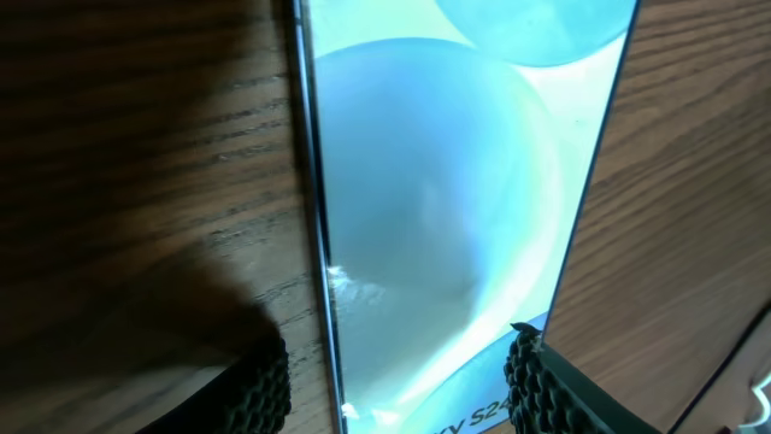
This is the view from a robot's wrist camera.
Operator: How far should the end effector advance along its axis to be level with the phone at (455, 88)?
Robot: 0.8 cm.
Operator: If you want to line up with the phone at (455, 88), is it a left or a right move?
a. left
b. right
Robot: b.
